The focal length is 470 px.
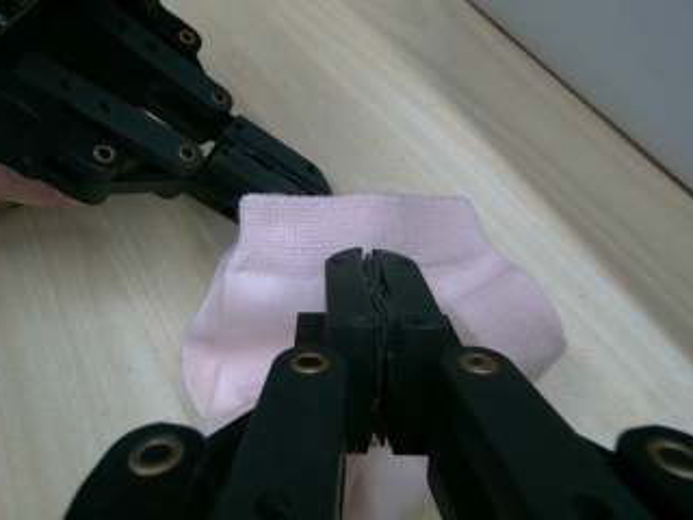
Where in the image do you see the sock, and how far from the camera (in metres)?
(486,302), 0.104 metres

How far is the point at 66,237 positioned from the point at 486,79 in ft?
0.587

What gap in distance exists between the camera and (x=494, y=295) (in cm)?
10.4

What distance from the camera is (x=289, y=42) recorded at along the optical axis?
0.213 metres

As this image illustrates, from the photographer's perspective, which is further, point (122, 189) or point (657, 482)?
point (122, 189)

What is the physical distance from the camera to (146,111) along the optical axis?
146mm

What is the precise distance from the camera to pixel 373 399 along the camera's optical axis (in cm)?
7.8

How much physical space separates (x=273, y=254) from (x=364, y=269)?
0.75 inches

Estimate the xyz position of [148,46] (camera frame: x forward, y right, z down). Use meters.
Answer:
(0.134, -0.058, -0.062)

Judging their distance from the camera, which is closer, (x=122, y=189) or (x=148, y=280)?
(x=122, y=189)

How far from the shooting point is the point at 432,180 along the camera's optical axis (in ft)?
0.580

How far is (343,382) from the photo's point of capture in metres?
0.063

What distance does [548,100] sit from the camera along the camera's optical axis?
18.8 cm

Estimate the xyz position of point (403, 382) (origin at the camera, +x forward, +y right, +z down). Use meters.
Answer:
(0.073, 0.009, 0.019)

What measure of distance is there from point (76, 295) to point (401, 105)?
14.5 centimetres

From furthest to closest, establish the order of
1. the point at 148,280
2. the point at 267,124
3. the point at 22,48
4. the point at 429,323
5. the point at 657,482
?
the point at 267,124
the point at 148,280
the point at 22,48
the point at 429,323
the point at 657,482

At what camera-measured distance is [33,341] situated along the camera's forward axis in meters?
0.160

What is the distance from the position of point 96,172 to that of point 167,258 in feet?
0.199
